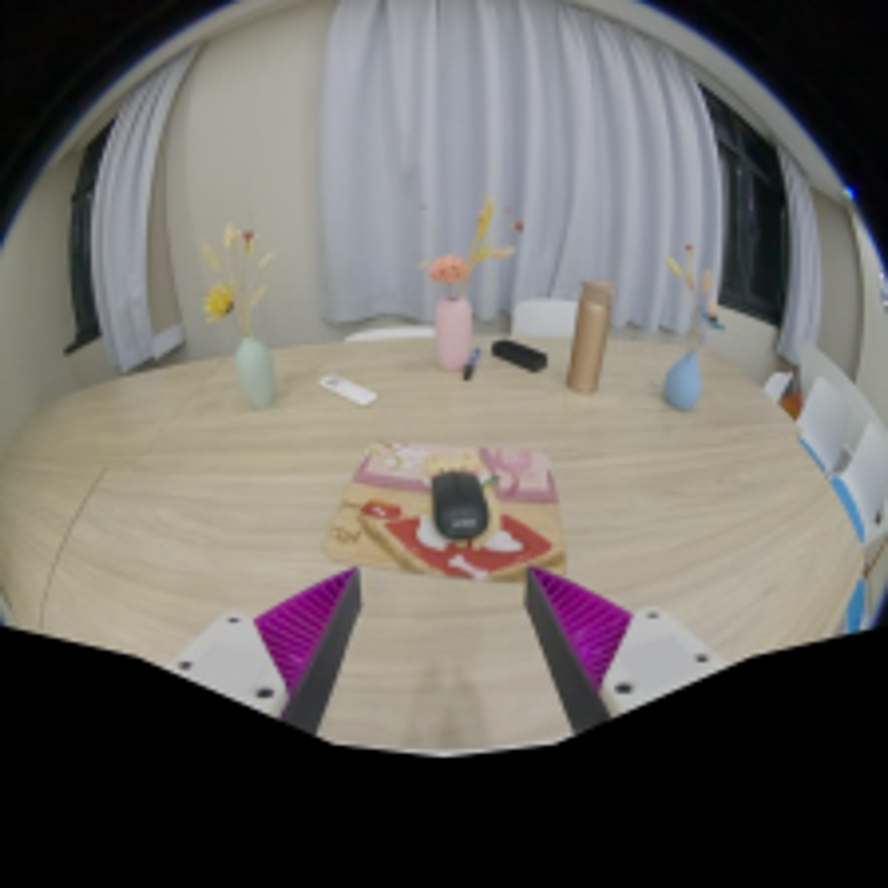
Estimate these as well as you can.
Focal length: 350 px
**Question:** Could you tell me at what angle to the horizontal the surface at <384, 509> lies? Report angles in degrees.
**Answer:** around 2°

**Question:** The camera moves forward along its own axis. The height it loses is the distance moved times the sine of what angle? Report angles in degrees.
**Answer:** around 37°

